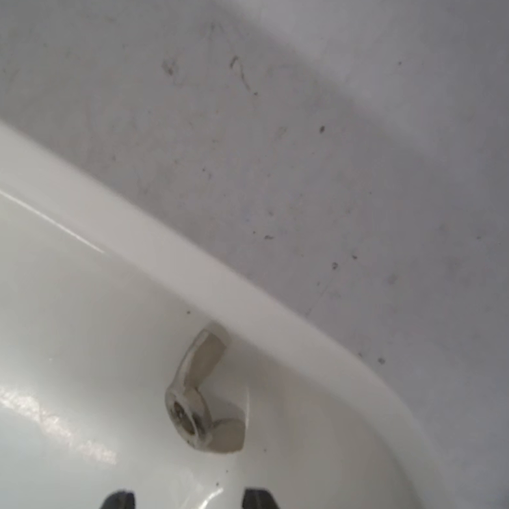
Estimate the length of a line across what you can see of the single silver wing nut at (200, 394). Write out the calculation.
Real size ≈ 3.1 cm
Edges: (190, 343), (212, 451)
Size in pixels = sqrt((212 - 190)^2 + (451 - 343)^2) = 110 px
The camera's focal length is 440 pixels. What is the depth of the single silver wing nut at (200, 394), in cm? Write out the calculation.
Depth = focal length * real size / size in pixels = 440 * 3.1 / 110 = 12.4 cm
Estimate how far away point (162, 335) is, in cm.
12.0
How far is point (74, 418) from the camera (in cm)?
12.2
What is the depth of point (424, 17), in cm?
11.1
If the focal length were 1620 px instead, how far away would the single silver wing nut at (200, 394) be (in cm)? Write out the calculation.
Depth = focal length * real size / size in pixels = 1620 * 3.1 / 110 = 45.7 cm
